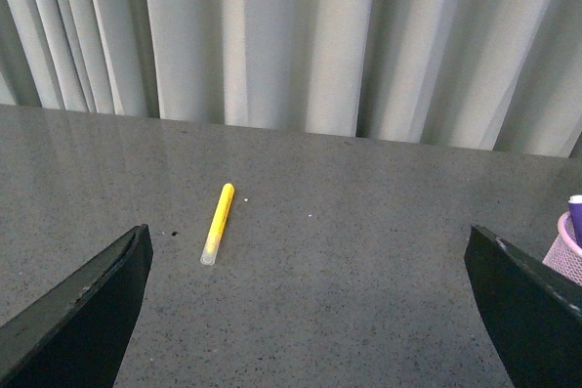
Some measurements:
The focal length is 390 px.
From where the picture was taken, the yellow-green pen is about 42.1 centimetres away.
The in-plane displacement between the gripper axis and the yellow-green pen amounts to 7.4 centimetres left and 22.8 centimetres down.
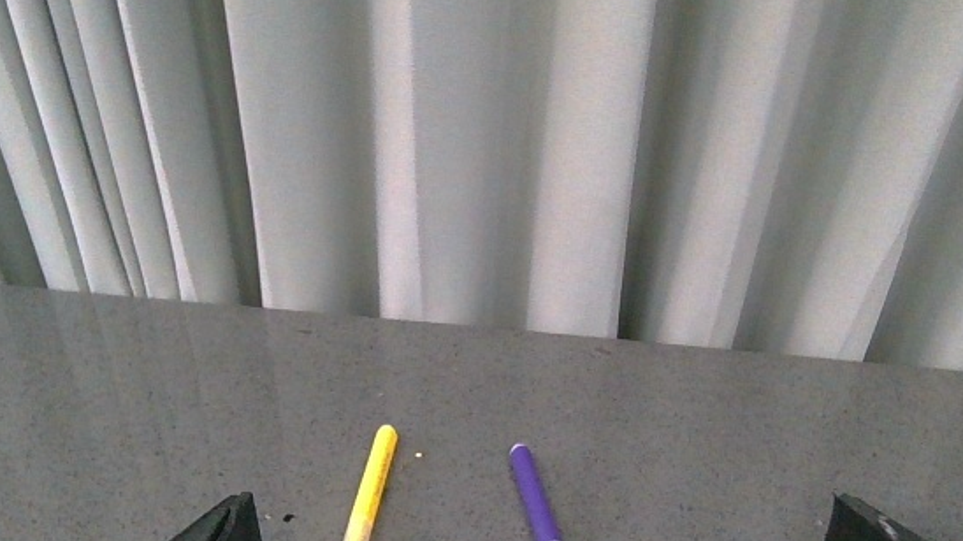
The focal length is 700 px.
From where the picture was taken, the purple pen is about 43.2 centimetres away.
The in-plane displacement between the gripper axis and the purple pen amounts to 3.8 centimetres right and 23.2 centimetres down.
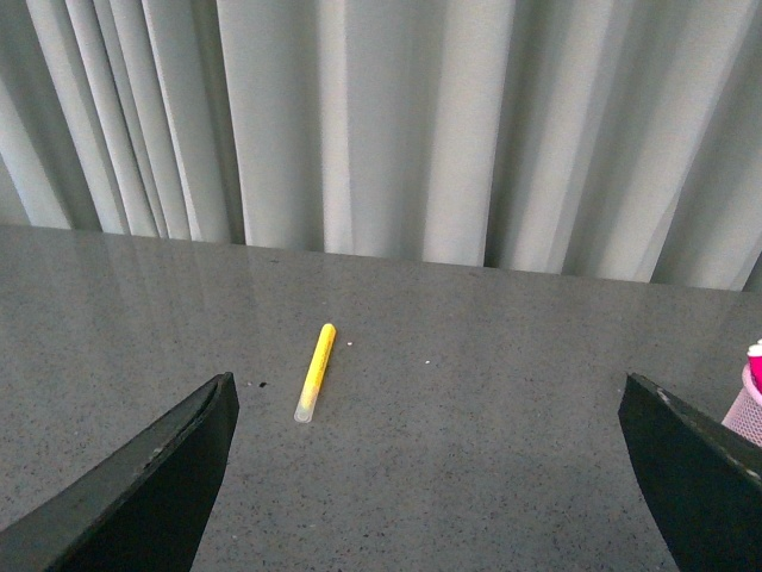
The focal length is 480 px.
From where the picture was taken, the yellow-green pen is about 45.6 centimetres away.
